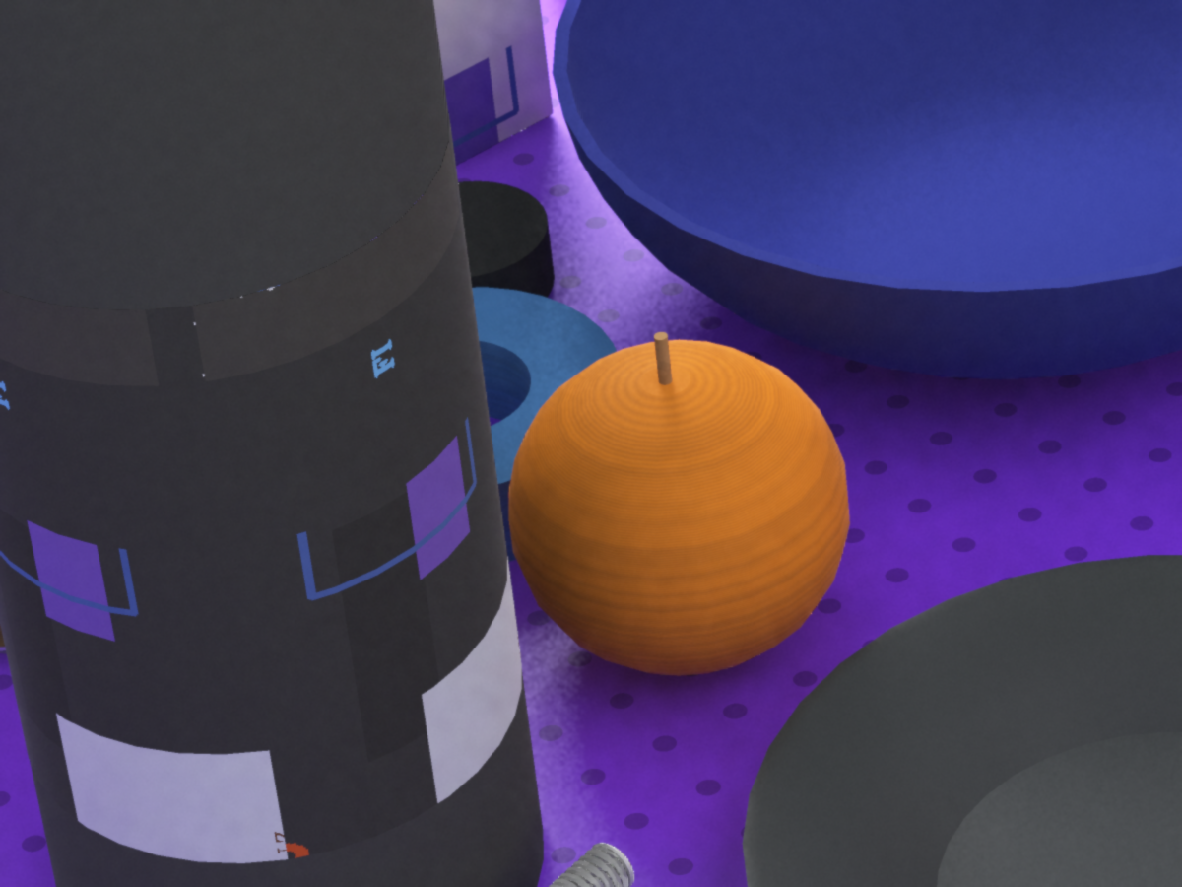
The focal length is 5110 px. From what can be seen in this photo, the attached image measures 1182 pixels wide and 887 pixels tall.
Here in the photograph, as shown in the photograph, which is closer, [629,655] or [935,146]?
[629,655]

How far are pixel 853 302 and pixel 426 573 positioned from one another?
15.1 cm

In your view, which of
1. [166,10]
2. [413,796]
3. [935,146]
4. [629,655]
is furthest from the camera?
[935,146]

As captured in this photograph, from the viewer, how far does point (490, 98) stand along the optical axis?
1098 millimetres

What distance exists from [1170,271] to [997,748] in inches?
3.95

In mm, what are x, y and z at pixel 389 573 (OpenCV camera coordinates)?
(-33, 21, 839)

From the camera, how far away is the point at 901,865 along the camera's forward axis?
0.897 meters

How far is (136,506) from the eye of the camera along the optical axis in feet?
2.690

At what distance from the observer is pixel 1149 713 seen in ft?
3.037

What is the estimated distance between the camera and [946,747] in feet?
3.011

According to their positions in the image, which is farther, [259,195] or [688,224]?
[688,224]

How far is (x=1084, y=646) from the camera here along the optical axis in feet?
3.057

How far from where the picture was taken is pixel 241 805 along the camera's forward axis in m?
0.856

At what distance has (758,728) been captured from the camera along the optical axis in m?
0.942

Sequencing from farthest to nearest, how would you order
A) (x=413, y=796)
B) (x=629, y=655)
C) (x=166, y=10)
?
(x=629, y=655) > (x=413, y=796) > (x=166, y=10)

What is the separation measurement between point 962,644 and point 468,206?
0.183 metres

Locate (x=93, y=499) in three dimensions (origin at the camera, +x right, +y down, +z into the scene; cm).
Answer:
(-8.0, 0.9, 82.2)

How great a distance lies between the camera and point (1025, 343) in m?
0.968

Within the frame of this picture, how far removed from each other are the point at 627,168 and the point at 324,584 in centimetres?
23.1

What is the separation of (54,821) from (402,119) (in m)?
0.158

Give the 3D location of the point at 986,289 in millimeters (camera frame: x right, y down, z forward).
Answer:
(74, -29, 956)

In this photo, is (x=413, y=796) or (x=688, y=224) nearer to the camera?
(x=413, y=796)

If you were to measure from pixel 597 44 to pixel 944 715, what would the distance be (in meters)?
0.199
